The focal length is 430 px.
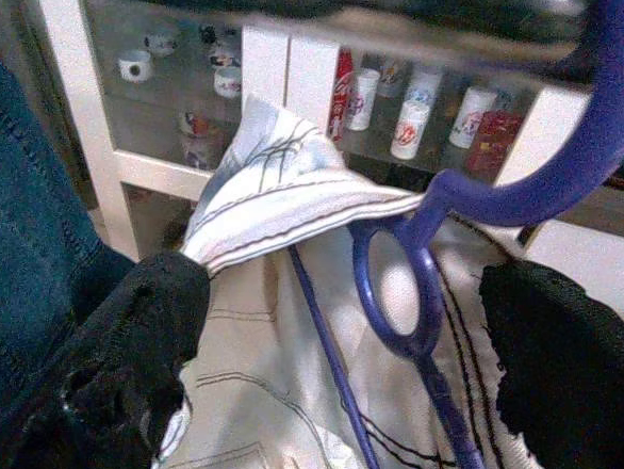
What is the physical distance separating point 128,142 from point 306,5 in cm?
74.8

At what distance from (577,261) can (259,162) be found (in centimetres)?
63.6

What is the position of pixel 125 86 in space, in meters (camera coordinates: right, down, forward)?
(-0.309, -0.243, 0.701)

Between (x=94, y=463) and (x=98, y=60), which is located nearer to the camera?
(x=94, y=463)

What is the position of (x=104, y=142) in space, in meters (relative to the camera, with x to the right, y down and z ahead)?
(-0.352, -0.156, 0.722)

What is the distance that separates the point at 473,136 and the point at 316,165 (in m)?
0.56

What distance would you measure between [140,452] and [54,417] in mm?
17

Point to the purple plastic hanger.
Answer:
(436, 225)

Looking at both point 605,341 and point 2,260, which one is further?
point 2,260

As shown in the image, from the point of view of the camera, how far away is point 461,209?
9.1cm

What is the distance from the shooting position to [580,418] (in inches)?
2.68

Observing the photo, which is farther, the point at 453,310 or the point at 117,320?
the point at 453,310

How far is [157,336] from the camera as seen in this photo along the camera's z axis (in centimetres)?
7.3

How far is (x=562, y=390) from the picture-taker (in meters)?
0.07

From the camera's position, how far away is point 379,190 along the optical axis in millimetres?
114

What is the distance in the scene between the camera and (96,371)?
0.06 metres

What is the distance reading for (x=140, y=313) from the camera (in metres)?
0.07

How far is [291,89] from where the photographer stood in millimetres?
557
